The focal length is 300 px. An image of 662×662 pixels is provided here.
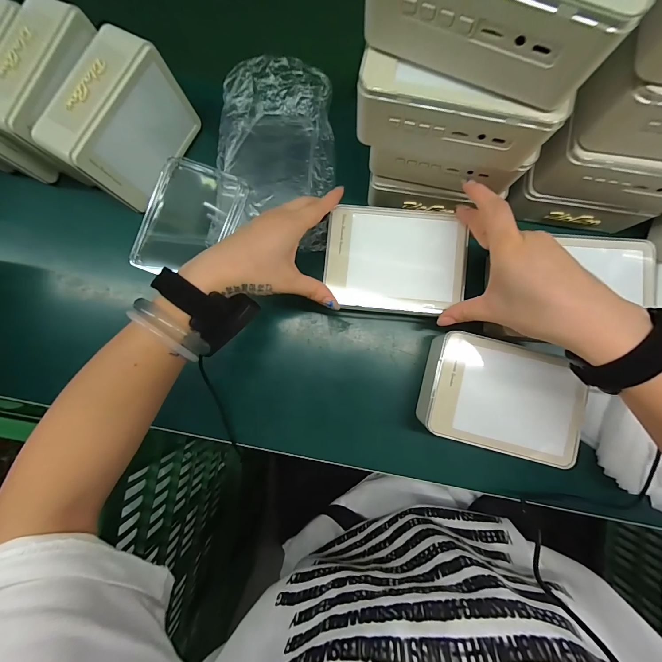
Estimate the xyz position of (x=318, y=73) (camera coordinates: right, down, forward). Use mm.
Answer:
(-14, -300, 353)

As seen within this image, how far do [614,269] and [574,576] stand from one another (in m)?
0.283

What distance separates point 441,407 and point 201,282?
0.244m

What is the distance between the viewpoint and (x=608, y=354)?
8.07 inches

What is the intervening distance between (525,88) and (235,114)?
30.6cm

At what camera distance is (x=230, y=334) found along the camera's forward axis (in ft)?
0.964

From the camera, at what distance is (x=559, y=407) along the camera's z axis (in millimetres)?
293

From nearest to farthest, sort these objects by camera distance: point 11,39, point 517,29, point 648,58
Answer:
1. point 517,29
2. point 648,58
3. point 11,39

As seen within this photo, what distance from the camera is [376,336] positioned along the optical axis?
1.172 ft

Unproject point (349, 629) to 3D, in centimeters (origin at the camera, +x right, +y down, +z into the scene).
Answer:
(1.2, 18.9, 19.2)

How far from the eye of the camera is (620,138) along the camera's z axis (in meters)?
0.231

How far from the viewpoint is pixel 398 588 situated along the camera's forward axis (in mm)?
226

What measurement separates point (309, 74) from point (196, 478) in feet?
2.031

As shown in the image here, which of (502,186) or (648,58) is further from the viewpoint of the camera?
(502,186)

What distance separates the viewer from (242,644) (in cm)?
21.1

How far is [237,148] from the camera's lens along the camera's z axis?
36.5 cm

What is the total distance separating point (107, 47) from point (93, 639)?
17.68 inches

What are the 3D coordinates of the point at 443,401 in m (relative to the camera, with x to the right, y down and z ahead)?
(0.110, 0.069, 0.296)

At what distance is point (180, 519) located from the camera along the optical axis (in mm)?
475

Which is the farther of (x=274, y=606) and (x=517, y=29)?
(x=274, y=606)

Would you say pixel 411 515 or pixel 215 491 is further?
pixel 215 491

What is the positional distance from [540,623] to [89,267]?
0.542m

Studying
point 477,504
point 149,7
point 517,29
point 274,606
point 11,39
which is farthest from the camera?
point 149,7
